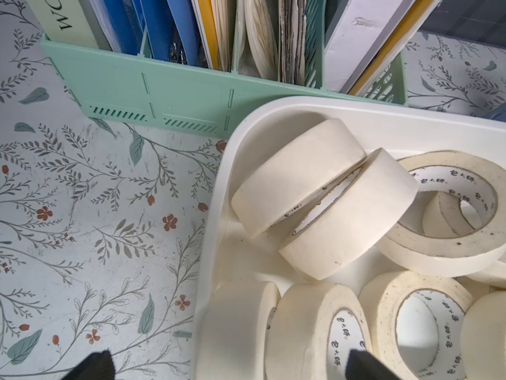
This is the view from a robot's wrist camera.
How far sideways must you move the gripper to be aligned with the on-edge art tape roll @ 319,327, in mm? Right: 62 mm.
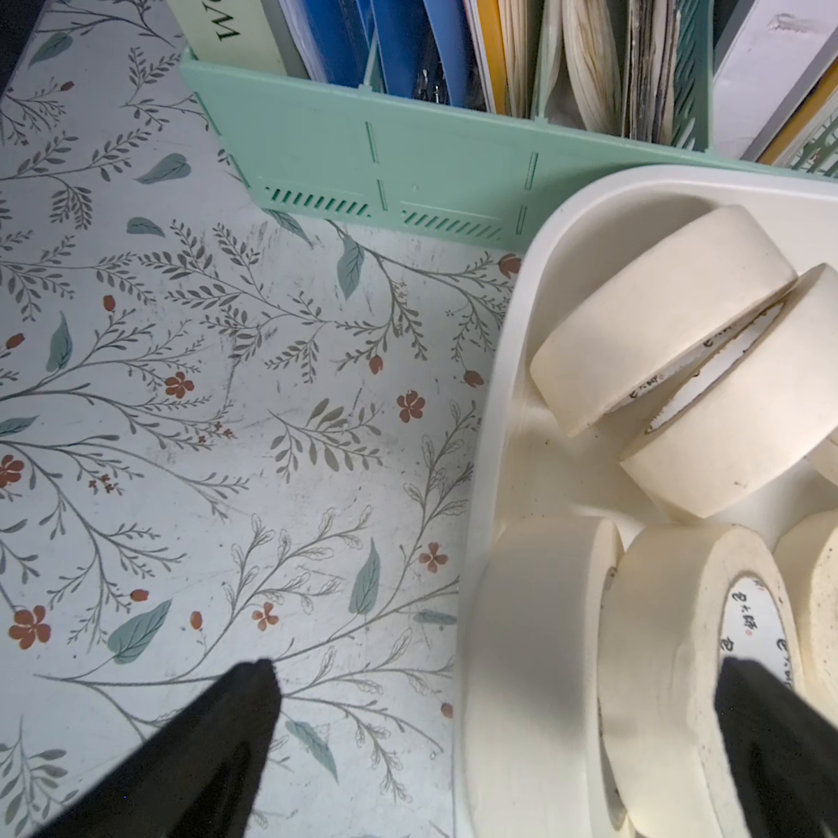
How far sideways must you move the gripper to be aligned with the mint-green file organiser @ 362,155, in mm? Left: 65 mm.
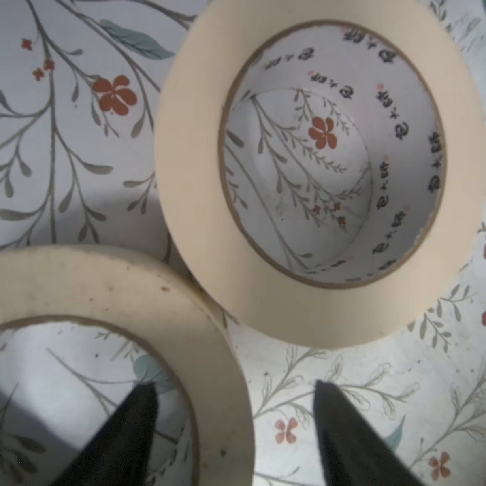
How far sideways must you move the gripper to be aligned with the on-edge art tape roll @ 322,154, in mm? Right: 42 mm.
